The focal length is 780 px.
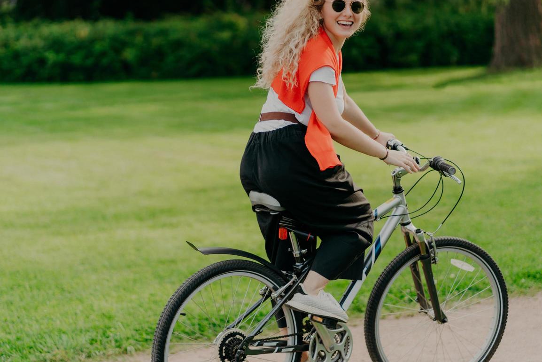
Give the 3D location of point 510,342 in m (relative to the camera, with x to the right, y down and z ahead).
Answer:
(1.40, 0.94, 4.55)

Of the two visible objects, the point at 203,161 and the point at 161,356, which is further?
the point at 203,161

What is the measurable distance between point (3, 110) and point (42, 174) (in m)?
7.12

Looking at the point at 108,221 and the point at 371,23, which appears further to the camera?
the point at 371,23

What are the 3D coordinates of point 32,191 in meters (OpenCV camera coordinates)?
(-2.78, 0.12, 9.16)

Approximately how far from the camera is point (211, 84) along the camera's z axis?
70.5 ft

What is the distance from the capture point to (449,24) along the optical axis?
24262 mm

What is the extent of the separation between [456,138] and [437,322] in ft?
26.0

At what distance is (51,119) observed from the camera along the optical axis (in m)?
15.3

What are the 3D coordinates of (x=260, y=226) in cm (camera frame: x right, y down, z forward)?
(-5, 21, 365)

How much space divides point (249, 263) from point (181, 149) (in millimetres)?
8527

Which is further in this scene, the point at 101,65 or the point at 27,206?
the point at 101,65

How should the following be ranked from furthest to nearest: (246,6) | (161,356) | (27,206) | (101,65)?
(246,6) → (101,65) → (27,206) → (161,356)

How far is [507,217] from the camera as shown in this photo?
7.11 meters

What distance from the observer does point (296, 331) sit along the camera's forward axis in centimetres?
363

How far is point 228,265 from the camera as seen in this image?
134 inches

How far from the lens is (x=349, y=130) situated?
11.0 feet

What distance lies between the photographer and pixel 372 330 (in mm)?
3763

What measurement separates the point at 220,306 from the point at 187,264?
1097mm

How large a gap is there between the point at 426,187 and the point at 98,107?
10.1 metres

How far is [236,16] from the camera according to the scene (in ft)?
83.0

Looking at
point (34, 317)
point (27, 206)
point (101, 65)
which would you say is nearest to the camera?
point (34, 317)

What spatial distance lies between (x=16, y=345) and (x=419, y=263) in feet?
8.05
